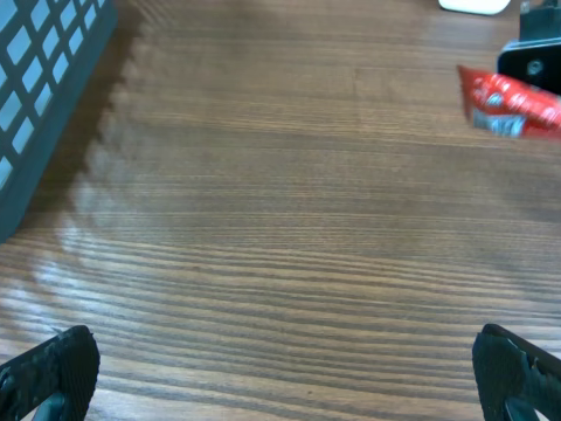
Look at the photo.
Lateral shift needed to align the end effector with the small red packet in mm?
101 millimetres to the right

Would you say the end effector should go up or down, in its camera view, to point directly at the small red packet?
up

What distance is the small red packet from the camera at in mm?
169 millimetres

